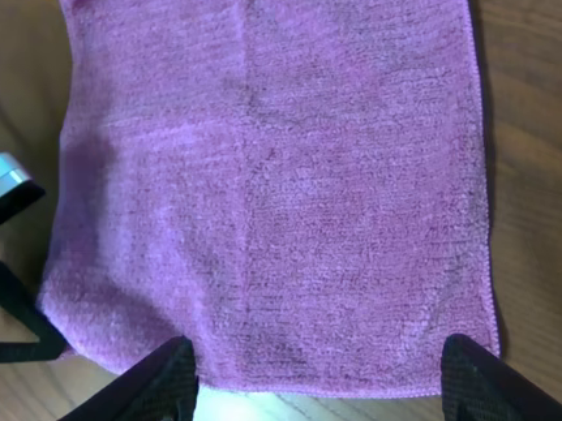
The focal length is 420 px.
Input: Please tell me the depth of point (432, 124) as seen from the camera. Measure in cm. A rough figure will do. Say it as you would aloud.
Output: twenty-four centimetres
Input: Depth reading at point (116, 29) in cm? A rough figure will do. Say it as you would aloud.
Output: thirty-four centimetres
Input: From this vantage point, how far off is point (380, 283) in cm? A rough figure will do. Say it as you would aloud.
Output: twenty-three centimetres
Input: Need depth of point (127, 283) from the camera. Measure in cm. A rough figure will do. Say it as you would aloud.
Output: twenty-nine centimetres
